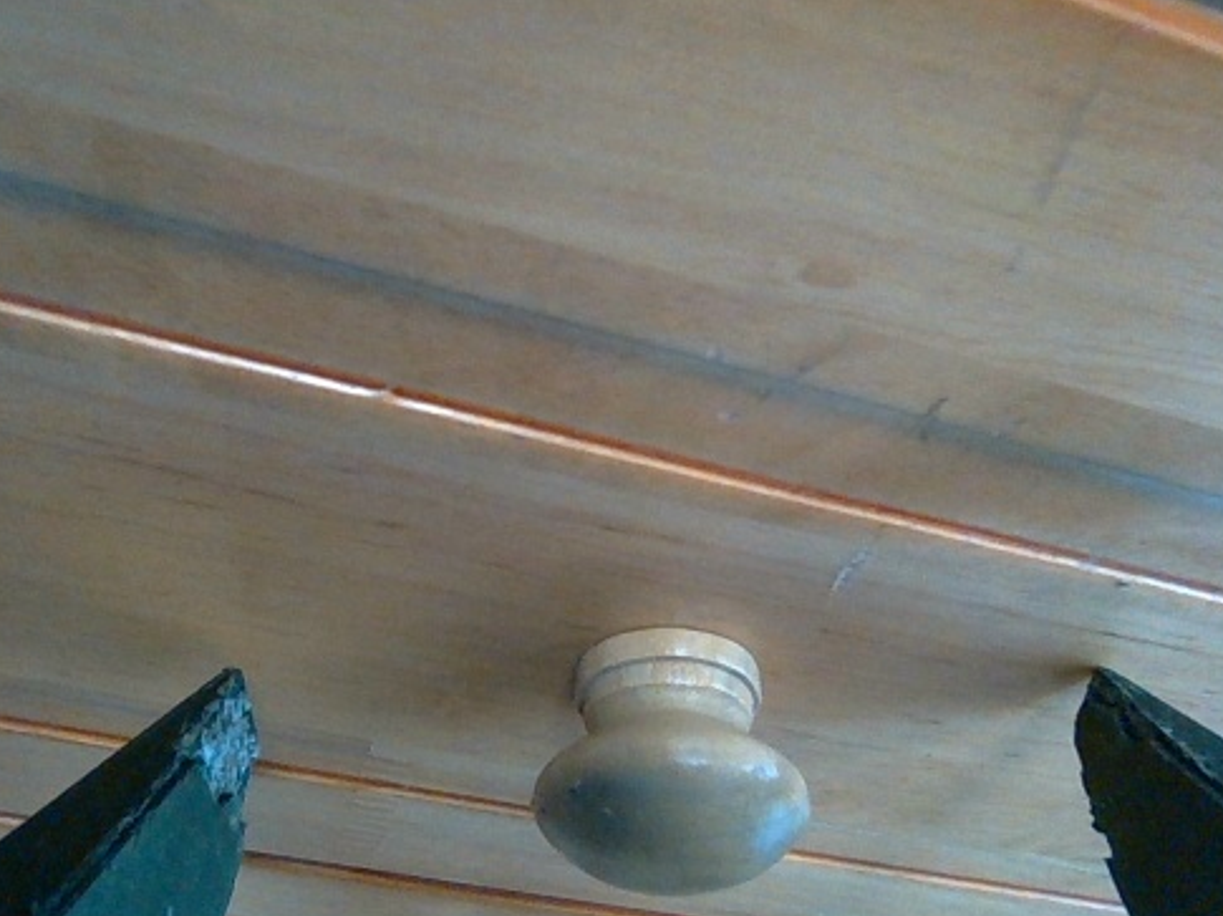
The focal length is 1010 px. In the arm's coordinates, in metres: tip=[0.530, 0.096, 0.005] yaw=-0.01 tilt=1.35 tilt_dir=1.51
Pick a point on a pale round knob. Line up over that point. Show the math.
Pale round knob: pixel (669, 773)
Where the gripper would land: (645, 691)
Error right in the picture ~ -0.001 m
Error up in the picture ~ -0.013 m
Picture right, in the arm's axes = (cos(yaw), sin(yaw)) = (cos(-0.01), sin(-0.01)) = (1.000, -0.010)
Picture up, in the arm's axes = (-sin(yaw), cos(yaw)) = (0.010, 1.000)
Move = error right * picture right + error up * picture up = -0.001 * (1.000, -0.010) + (-0.013) * (0.010, 1.000) = (-0.001, -0.013) m
Target = tip + move = (0.530, 0.096) + (-0.001, -0.013) = (0.529, 0.083) m
Length of the move = sqrt((-0.001)**2 + (-0.013)**2) = 0.013 m
Lined up before moving (within 0.02 m)? 0.013 < 0.02, so yes
